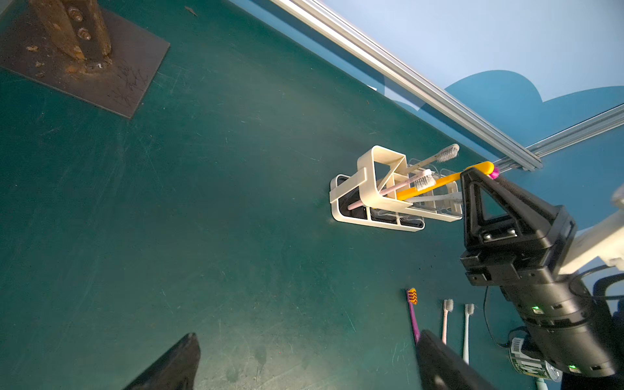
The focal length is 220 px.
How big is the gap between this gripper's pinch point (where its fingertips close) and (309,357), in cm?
25.7

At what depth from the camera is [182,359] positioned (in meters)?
0.078

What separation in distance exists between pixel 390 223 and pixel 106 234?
42.6 centimetres

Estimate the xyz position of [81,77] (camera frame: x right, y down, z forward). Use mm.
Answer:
(-280, -157, 271)

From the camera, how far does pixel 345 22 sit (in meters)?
0.415

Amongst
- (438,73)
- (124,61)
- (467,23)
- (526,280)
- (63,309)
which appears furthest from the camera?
(438,73)

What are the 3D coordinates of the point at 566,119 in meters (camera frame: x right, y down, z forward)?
(0.715, -0.241, 0.603)

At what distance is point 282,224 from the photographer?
34.2 cm

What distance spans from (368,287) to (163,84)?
1.436 ft

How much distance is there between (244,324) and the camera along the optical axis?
0.284 metres

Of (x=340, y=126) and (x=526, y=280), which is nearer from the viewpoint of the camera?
(x=526, y=280)

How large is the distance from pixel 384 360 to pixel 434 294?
0.176m

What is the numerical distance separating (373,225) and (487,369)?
1.280 feet

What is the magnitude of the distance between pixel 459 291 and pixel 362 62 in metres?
0.526

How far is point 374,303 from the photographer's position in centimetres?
38.0

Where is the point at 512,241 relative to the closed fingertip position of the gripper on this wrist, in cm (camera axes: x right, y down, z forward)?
(18.9, -2.5, 10.6)

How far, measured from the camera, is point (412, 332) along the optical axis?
40.1 cm

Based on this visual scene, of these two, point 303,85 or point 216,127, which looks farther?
point 303,85

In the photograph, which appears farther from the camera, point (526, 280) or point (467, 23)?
point (467, 23)

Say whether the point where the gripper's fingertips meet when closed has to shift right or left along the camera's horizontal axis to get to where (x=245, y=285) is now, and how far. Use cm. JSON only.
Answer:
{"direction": "left", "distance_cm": 8.5}

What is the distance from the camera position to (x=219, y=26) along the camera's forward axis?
1.257ft

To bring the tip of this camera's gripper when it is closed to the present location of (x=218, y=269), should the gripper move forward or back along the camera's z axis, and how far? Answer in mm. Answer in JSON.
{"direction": "forward", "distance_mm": 191}

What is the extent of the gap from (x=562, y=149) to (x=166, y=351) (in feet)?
3.362

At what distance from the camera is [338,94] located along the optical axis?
476 millimetres

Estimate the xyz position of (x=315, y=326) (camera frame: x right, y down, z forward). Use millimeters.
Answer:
(12, 158, 324)

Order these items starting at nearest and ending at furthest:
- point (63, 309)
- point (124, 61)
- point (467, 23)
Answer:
1. point (63, 309)
2. point (124, 61)
3. point (467, 23)

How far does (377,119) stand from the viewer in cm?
51.5
